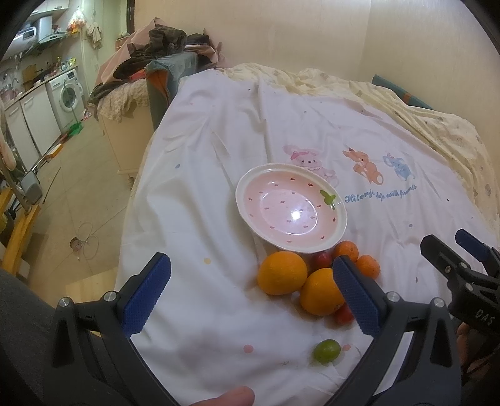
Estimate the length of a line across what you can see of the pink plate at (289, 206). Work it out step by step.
Real size ≈ 19.7 cm
Edges: (238, 181), (343, 233)
Size in the image = √((343 − 238)² + (233 − 181)²) = 117 px
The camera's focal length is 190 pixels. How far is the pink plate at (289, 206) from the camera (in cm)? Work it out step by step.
Depth = focal length × real size / size in the image = 190 × 19.7 / 117 = 32.0 cm
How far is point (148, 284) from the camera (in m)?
0.078
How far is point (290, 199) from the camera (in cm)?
35.4
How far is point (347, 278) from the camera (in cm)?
8.7
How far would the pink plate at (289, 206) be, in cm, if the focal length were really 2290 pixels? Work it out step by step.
Depth = focal length × real size / size in the image = 2290 × 19.7 / 117 = 385.6 cm
